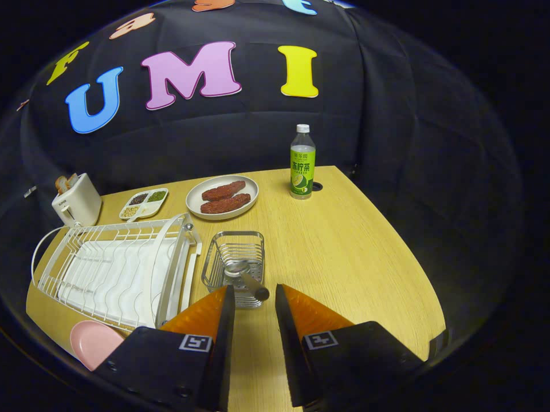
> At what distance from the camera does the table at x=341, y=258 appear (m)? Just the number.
0.314
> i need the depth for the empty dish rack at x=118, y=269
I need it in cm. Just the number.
26.2
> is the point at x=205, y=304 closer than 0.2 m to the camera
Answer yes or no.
Yes.
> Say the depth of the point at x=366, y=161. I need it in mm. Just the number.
812
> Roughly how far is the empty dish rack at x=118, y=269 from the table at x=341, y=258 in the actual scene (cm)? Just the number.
44.4
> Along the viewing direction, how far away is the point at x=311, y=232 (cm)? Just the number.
37.7
